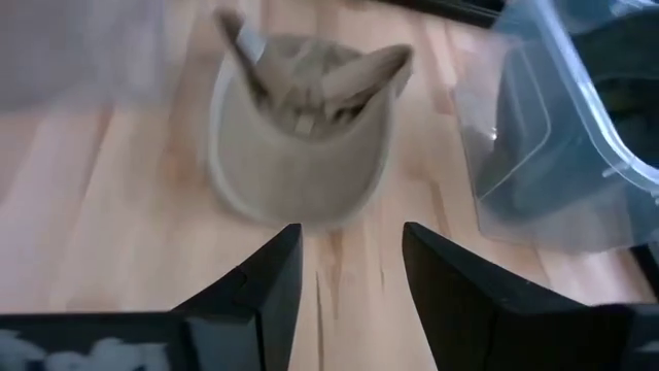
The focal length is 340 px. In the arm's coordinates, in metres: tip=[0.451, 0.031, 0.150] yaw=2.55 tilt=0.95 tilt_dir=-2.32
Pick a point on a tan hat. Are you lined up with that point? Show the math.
Tan hat: at (305, 93)
Spot straight below the gripper: (294, 328)
Error right in the picture ~ -0.007 m, ignoring height (the point only appears right of the landing spot because of the viewpoint)
Error up in the picture ~ 0.202 m
Picture right, in the arm's axes = (cos(yaw), sin(yaw)) = (cos(2.55), sin(2.55)) = (-0.830, 0.558)
Picture up, in the arm's axes = (-sin(yaw), cos(yaw)) = (-0.558, -0.830)
Move = error right * picture right + error up * picture up = -0.007 * (-0.830, 0.558) + 0.202 * (-0.558, -0.830) = (-0.107, -0.172) m
Target = tip + move = (0.451, 0.031) + (-0.107, -0.172) = (0.344, -0.141) m
Distance to move = sqrt((-0.107)**2 + (-0.172)**2) = 0.203 m
Lined up (within 0.02 m)? 0.203 >= 0.02, so no
